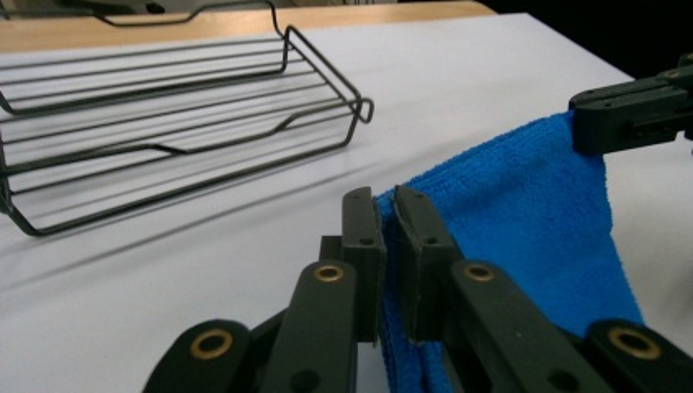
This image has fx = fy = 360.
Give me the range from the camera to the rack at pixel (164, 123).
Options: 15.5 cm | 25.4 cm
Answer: 25.4 cm
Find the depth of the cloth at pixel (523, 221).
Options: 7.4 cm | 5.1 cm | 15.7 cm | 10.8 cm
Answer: 15.7 cm
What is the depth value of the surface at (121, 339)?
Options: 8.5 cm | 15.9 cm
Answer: 15.9 cm
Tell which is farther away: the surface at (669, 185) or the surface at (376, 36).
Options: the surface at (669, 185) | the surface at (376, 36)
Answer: the surface at (376, 36)
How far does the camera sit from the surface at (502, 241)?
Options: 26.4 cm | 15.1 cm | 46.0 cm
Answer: 15.1 cm
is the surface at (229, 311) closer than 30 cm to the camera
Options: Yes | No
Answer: Yes
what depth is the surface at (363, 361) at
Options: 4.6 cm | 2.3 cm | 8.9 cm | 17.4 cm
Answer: 17.4 cm
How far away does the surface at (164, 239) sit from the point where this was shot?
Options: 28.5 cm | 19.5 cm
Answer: 19.5 cm
